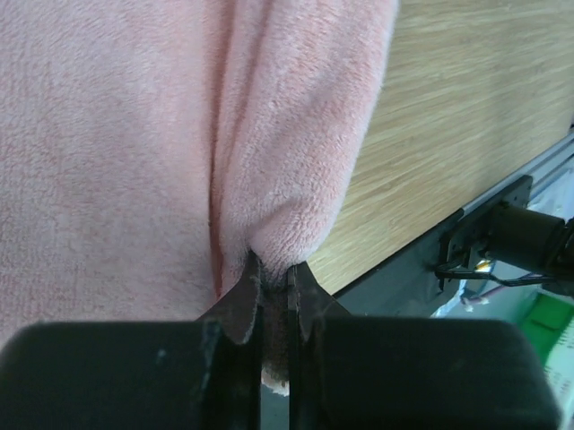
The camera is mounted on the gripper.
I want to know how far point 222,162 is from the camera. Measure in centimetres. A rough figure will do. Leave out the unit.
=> 15
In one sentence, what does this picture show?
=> It shows a close-up of a black gripper grasping a fold of pink, towel-like fabric on a wooden tabletop.
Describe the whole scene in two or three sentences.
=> A dark gripper at the bottom of the view is pinching a fold of soft pink cloth. The cloth lies over a light wooden surface with a dark edge. Off to the right there is a dark device near the edge, with some blurry clutter and a bit of green beyond it.
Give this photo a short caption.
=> Gripper holding a pink towel
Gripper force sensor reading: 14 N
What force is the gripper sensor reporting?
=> 14 N
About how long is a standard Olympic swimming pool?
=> 50 metres
